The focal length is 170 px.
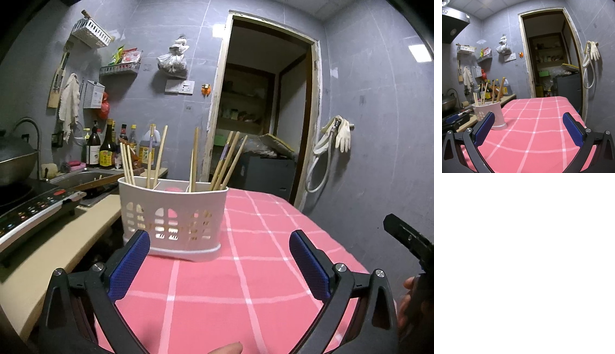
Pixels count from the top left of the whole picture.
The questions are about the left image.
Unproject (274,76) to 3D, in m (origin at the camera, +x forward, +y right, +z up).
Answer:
(1.960, 0.816, 1.552)

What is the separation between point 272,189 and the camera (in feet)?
4.834

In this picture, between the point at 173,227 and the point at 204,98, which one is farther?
the point at 204,98

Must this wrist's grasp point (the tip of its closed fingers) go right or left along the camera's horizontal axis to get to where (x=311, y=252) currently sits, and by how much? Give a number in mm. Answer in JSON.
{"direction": "right", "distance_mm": 54}

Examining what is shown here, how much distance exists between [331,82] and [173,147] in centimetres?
126.8

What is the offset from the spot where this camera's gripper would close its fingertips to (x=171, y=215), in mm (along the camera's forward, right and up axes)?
(114, -69, -13)

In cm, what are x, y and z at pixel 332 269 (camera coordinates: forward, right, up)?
(6.2, 5.8, -4.3)

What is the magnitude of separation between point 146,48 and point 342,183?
1540 mm

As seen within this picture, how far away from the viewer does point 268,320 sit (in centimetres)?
15.5

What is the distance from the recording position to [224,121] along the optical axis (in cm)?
217.5

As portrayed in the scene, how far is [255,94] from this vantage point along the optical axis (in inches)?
82.35

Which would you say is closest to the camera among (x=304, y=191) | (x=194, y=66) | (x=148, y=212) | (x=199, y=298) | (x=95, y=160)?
(x=199, y=298)

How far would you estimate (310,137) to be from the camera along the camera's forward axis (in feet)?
3.390

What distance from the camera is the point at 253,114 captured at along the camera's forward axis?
217.9 cm

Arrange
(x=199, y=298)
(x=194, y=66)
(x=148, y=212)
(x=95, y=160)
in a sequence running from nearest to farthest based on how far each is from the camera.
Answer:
(x=199, y=298)
(x=148, y=212)
(x=95, y=160)
(x=194, y=66)

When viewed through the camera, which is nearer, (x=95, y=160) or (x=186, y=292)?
(x=186, y=292)

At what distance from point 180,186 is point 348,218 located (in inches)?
38.05

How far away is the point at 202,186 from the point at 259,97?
227.0 centimetres

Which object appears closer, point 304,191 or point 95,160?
point 95,160

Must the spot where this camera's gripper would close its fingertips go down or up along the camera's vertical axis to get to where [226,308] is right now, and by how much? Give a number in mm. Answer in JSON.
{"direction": "down", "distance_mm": 128}

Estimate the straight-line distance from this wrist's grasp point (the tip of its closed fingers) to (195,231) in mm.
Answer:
137

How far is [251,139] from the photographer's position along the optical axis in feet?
5.098

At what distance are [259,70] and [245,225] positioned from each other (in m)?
2.386

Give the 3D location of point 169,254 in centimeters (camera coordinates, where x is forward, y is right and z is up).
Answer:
(25.4, -8.2, -11.9)

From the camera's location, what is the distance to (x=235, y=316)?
6.33 inches

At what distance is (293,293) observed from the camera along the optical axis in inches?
7.96

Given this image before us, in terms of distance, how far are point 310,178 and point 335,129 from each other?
15.58 inches
